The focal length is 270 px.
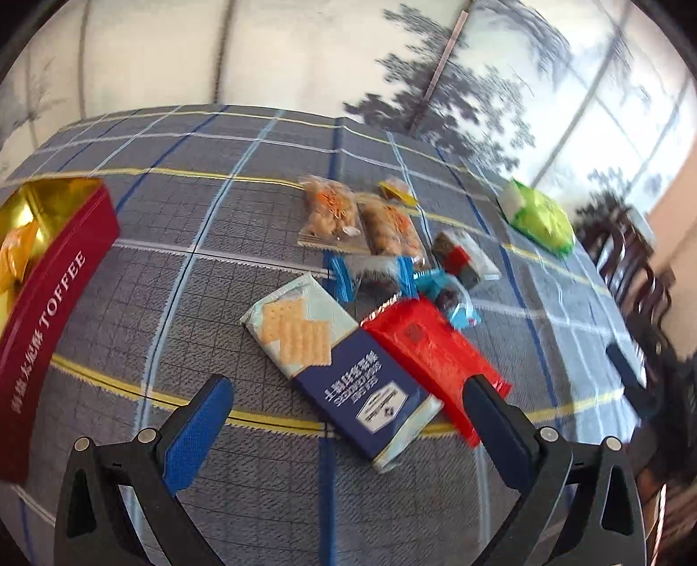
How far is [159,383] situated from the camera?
12.0 cm

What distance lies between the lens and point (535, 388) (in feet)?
0.614

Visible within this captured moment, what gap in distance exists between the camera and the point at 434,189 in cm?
35.1

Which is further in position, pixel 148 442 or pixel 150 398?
pixel 150 398

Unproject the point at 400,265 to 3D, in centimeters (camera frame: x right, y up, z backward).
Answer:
(3.8, 1.3, -19.5)

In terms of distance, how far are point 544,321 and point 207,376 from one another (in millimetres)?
316

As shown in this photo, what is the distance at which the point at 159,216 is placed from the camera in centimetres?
19.5

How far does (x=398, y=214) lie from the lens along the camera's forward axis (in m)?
0.252

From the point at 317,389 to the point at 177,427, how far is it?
7.9cm

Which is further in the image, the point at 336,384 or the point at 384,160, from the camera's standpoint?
the point at 384,160

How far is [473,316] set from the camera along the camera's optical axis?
0.200m

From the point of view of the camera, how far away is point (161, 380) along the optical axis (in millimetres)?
121

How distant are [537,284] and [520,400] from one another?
0.568 feet

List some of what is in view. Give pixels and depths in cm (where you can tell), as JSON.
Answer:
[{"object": "small yellow packet", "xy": [397, 191], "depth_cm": 26.3}, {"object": "red band", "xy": [463, 260]}, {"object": "red snack pack", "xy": [435, 347], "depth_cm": 16.6}, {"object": "open red toffee tin", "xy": [44, 298]}]

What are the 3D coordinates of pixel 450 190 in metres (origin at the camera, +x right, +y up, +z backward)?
(0.152, 0.139, -0.370)

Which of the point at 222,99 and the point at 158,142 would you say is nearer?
the point at 158,142

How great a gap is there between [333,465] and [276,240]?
16.6 centimetres

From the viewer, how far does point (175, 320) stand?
0.479 feet
